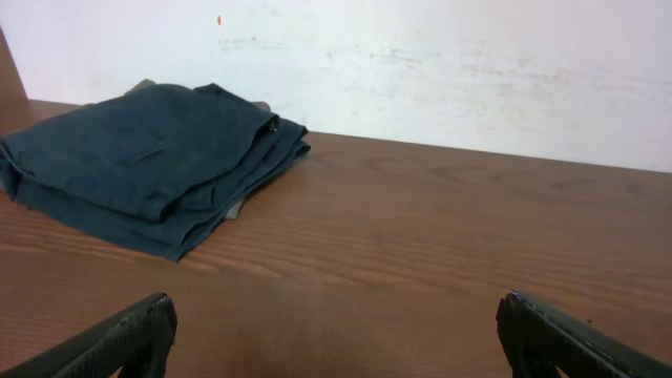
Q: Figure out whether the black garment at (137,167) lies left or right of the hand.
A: Left.
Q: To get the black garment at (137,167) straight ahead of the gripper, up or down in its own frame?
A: Down.
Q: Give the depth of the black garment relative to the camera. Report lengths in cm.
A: 36.5 centimeters.
